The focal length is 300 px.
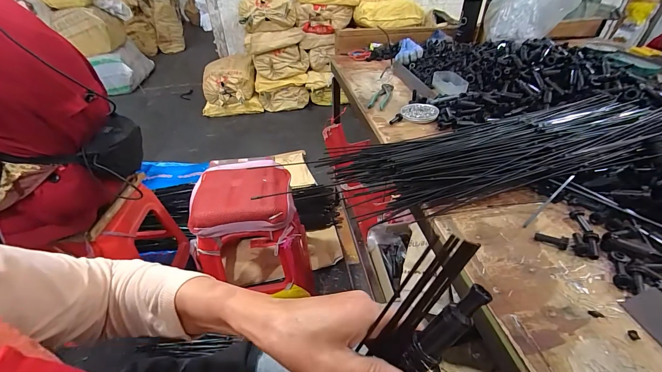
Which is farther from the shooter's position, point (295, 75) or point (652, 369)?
point (295, 75)

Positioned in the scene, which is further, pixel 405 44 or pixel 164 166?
pixel 164 166

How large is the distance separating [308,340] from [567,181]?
18.84 inches

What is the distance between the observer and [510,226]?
1.454ft

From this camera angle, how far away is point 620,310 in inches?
13.33

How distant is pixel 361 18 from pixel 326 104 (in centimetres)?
65.1

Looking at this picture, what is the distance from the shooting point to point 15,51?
1.982 ft

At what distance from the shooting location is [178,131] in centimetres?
214.6

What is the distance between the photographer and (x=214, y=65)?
2.297 meters

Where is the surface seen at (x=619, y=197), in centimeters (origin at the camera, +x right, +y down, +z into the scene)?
(44.2, 1.7, 45.9)

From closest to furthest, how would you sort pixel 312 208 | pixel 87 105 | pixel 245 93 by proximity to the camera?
pixel 87 105 < pixel 312 208 < pixel 245 93

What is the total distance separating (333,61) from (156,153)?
160.2 centimetres

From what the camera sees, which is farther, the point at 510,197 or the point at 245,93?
the point at 245,93

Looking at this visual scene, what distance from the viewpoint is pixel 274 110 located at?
2.336m

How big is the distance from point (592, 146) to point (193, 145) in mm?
2084

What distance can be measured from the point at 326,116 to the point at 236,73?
721mm

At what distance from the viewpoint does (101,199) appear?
0.764 meters

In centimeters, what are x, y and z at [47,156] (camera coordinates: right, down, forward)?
(-64.1, -6.8, 67.4)

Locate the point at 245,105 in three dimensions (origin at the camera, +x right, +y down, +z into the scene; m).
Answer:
(-0.635, -0.600, 2.228)

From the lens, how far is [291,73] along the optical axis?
2.194 meters

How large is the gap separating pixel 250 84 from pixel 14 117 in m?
1.683

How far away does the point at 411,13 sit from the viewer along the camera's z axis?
1.871 metres

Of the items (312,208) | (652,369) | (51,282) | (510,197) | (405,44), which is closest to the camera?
(51,282)
